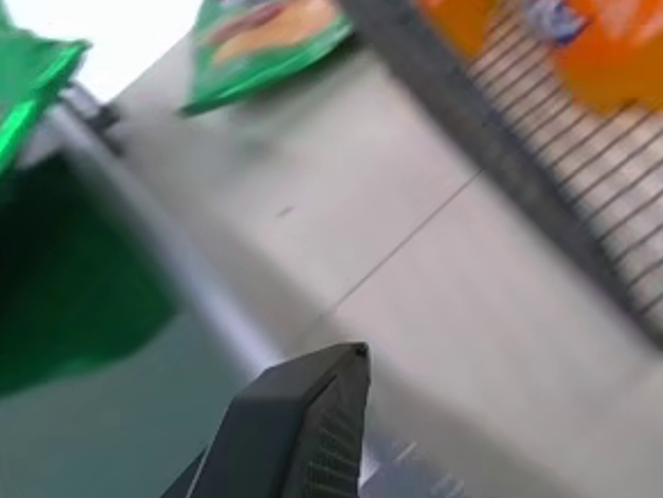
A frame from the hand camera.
Input: I want to know how far pixel x=222, y=200 is from the camera.
1. 47 cm 2. 24 cm
Output: 1.
Input: Pixel x=523, y=69 or pixel x=487, y=417, farther from camera?
1. pixel x=487, y=417 2. pixel x=523, y=69
Output: 2.
Input: Depth of pixel x=433, y=247 from the viewer?
1. 34 cm 2. 69 cm 3. 8 cm 4. 17 cm
Output: 1.
